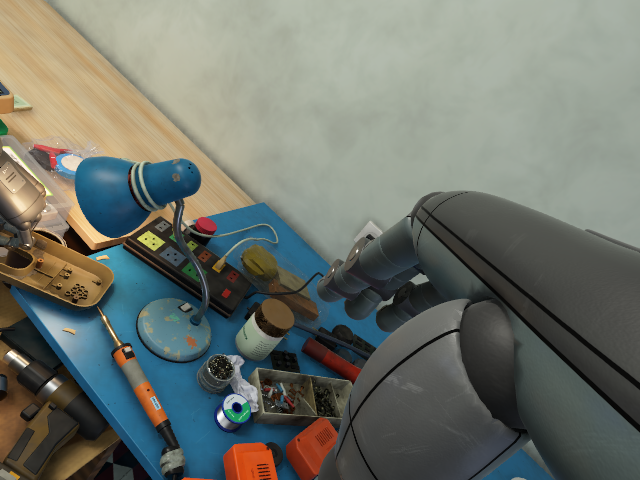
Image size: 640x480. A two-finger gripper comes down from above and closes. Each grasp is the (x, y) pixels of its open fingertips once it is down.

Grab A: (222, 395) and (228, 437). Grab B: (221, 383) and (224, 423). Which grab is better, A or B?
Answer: A

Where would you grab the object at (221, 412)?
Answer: [[214, 399], [245, 431]]

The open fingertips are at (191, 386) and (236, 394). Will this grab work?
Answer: No

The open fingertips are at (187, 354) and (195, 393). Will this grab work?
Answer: No

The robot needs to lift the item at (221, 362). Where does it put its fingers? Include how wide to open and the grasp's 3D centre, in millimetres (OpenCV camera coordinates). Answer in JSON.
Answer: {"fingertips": [[199, 360], [232, 387]], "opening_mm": 76, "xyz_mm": [-188, 243, 748]}

